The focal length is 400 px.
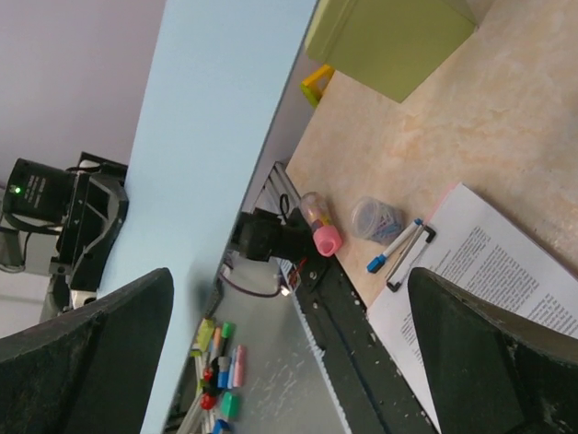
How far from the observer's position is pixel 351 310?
59.5 centimetres

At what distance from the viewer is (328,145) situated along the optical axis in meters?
0.80

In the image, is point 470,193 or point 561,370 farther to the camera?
point 470,193

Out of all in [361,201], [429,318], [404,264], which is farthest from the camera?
[361,201]

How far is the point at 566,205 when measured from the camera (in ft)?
1.19

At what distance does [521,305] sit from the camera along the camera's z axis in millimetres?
358

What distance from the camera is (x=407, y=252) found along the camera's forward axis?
1.640 ft

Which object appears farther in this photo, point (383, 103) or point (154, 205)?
point (383, 103)

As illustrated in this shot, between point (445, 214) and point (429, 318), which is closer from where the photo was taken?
point (429, 318)

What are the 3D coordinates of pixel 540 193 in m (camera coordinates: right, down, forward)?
(0.251, -0.024, 0.386)

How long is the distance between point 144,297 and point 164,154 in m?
0.11

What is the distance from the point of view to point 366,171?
2.154 ft

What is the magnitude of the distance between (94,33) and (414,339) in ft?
2.52

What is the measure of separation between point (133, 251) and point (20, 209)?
0.21 meters

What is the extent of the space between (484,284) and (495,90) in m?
0.24

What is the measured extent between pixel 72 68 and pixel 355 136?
1.837ft

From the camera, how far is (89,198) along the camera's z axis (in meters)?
0.33

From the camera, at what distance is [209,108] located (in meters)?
0.16

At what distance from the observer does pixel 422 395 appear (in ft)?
1.44

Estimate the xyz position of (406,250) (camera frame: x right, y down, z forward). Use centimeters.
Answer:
(14.8, 4.2, 49.7)

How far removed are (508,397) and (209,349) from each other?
101.7cm

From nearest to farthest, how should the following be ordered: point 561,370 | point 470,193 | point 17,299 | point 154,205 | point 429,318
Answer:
point 561,370 < point 429,318 < point 154,205 < point 470,193 < point 17,299

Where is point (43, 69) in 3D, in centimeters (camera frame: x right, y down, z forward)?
(-46.6, -28.0, 76.7)
